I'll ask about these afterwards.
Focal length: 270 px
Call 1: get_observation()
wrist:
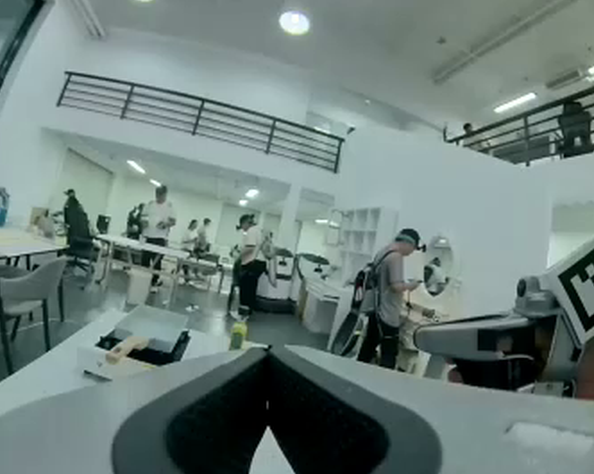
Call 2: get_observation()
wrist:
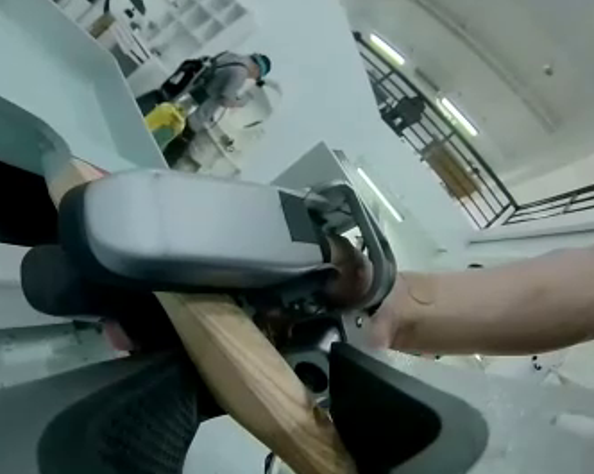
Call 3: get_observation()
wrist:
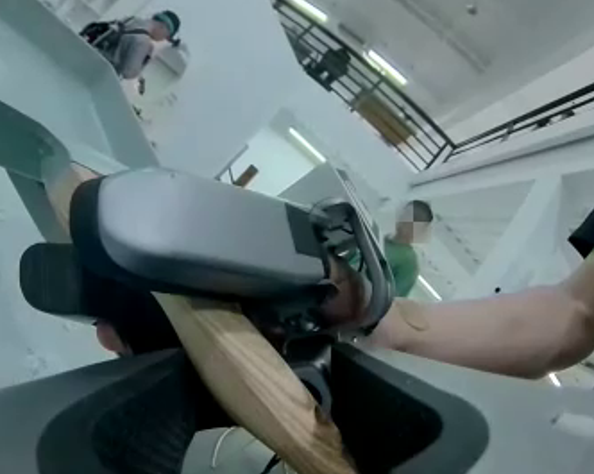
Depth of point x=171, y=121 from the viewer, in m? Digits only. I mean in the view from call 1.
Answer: 4.71
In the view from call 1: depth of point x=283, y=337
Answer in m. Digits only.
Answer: 3.43
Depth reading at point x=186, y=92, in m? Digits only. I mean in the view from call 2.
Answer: 1.79
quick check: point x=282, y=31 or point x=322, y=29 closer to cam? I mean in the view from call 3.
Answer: point x=282, y=31
